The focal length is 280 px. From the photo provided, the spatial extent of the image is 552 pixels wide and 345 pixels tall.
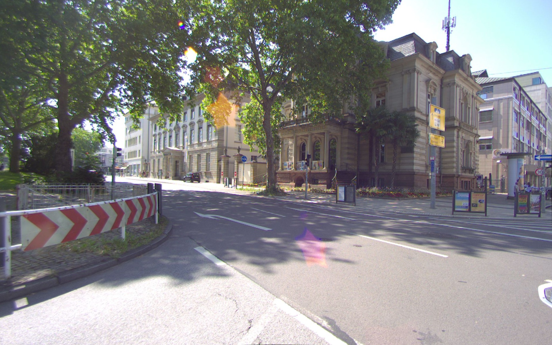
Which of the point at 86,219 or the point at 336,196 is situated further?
the point at 336,196

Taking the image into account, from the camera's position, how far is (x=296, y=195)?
68.4 ft

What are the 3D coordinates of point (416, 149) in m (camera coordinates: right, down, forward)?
(12.39, -2.14, 25.42)

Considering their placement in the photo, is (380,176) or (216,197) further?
(380,176)

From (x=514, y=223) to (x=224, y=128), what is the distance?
1555 inches

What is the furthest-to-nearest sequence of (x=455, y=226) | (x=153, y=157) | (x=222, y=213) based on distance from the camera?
(x=153, y=157) → (x=222, y=213) → (x=455, y=226)

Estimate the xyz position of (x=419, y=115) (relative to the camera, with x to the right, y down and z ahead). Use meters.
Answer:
(13.08, -5.22, 26.16)

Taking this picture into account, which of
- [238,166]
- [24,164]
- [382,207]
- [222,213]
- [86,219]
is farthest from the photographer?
[24,164]

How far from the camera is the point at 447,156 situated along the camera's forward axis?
28.3 meters

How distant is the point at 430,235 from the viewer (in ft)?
23.4

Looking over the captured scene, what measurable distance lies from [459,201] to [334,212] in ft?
21.9

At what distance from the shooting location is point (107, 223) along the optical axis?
5.40 m

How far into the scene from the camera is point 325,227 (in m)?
8.17

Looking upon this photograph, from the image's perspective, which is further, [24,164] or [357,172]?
[24,164]

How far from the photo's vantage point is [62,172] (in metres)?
17.8

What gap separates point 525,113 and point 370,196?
53.4 meters

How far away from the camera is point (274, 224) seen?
8.65m

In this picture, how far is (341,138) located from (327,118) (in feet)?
9.20

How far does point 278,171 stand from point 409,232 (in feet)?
80.6

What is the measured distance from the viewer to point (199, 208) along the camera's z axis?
12.0 meters

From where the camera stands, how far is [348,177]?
26.1 m

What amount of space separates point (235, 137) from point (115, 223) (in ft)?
136

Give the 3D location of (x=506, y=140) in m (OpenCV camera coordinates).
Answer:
(35.32, -5.05, 43.80)
